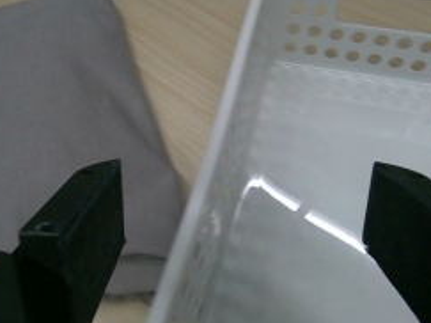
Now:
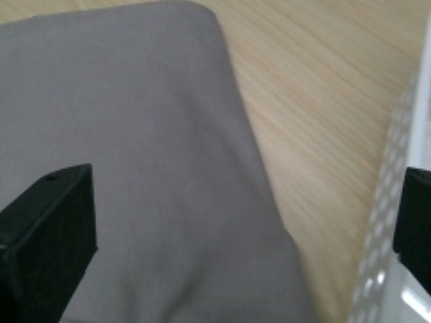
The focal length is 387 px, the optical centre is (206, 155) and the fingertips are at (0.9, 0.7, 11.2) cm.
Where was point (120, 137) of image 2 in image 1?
[18, 105]
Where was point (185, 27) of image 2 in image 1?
[79, 10]
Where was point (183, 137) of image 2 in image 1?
[73, 97]
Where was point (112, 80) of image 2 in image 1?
[11, 60]
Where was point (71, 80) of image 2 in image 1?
out of view
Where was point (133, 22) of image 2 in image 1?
[33, 11]
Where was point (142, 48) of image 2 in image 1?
[39, 31]
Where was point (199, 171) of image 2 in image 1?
[87, 122]
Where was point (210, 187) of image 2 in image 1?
[96, 134]
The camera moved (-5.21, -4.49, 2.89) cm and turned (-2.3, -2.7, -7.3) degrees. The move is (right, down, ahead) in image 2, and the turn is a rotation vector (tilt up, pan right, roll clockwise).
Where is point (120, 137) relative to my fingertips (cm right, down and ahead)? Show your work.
In image 1: (18, 105)
Lens distortion: small
With the camera's turn undone = (18, 105) rotated by (2.3, 2.7, 7.3) degrees = (47, 68)
Parallax in x = 47 - 120 = -73 px
Pixels from centre = 47 - 206 = -159 px
Depth = (focal length × move right - pixels from centre × move ahead) / parallax = (387 × (-5.21) - (-159) × 2.89) / (-73) = (-2016.27 - (-459.51)) / (-73) = -1556.76 / (-73) = 21.3 cm
Right of the camera = (x - centre x) × depth / focal length = (120 - 206) × 21.3 / 387 = -4.7 cm
Down from the camera = (y - centre y) × depth / focal length = (137 - 155) × 21.3 / 387 = -1.0 cm
Offset = (right, down, depth) - fingertips = (-4.7, -1.0, 21.3) - (0.9, 0.7, 11.2) = (-5.6, -1.7, 10.1) cm
Between the fingers? no
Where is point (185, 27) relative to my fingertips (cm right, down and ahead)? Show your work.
In image 1: (79, 10)
Lens distortion: small
With the camera's turn undone = (79, 10) rotated by (2.3, 2.7, 7.3) degrees = (117, -20)
Parallax in x = 117 - 185 = -68 px
Pixels from centre = 117 - 206 = -89 px
Depth = (focal length × move right - pixels from centre × move ahead) / parallax = (387 × (-5.21) - (-89) × 2.89) / (-68) = (-2016.27 - (-257.21)) / (-68) = -1759.06 / (-68) = 25.9 cm
Right of the camera = (x - centre x) × depth / focal length = (185 - 206) × 25.9 / 387 = -1.4 cm
Down from the camera = (y - centre y) × depth / focal length = (27 - 155) × 25.9 / 387 = -8.6 cm
Offset = (right, down, depth) - fingertips = (-1.4, -8.6, 25.9) - (0.9, 0.7, 11.2) = (-2.3, -9.3, 14.7) cm
Between the fingers? no
